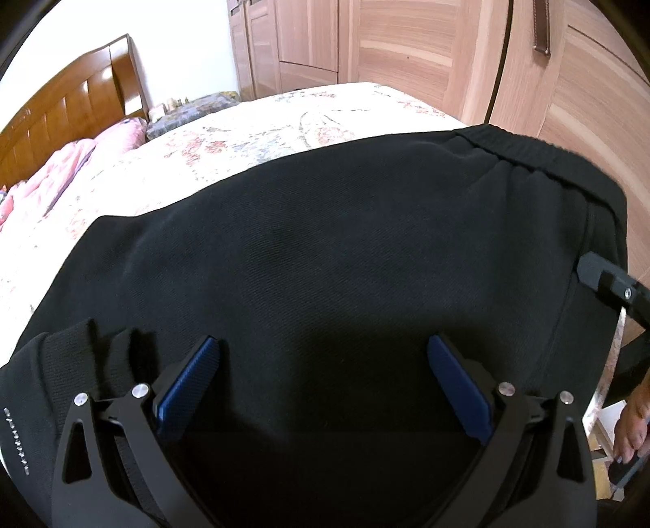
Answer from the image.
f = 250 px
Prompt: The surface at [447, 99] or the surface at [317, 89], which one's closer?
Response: The surface at [447, 99].

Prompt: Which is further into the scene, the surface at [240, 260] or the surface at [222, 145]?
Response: The surface at [222, 145].

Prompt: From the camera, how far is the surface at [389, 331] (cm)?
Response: 9.6 cm.

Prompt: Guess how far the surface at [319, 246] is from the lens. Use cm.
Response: 11.5 cm.

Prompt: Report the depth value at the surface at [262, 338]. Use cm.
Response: 9.6 cm.

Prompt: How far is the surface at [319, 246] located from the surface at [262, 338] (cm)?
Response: 4.9 cm.

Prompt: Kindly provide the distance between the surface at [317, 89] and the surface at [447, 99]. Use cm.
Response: 22.0 cm.

